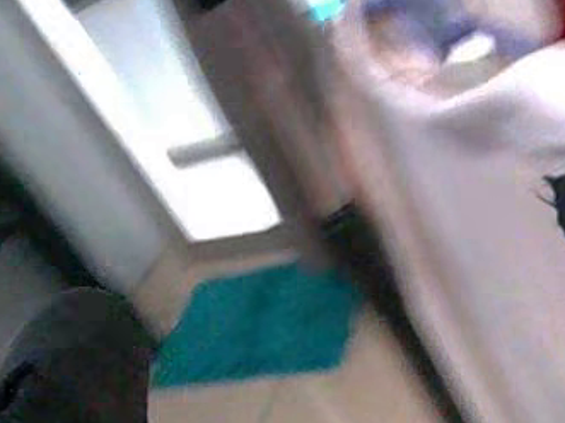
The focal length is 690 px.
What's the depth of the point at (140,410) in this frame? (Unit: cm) approx. 8.8 cm
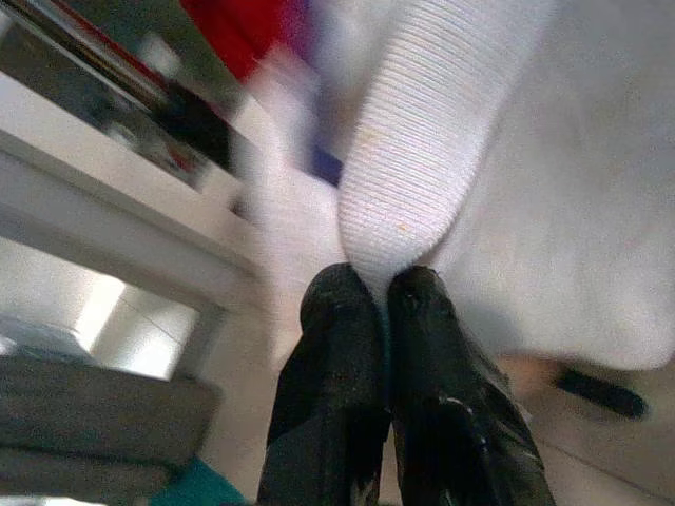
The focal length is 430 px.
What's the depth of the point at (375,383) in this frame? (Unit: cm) approx. 6.4 cm
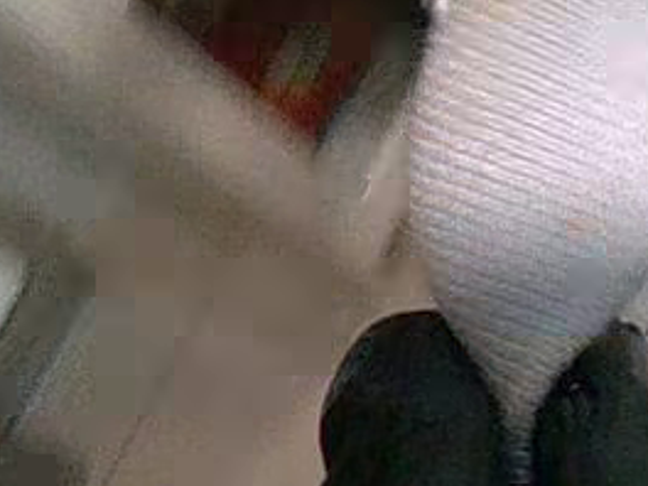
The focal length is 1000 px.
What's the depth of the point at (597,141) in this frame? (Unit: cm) approx. 6.9 cm
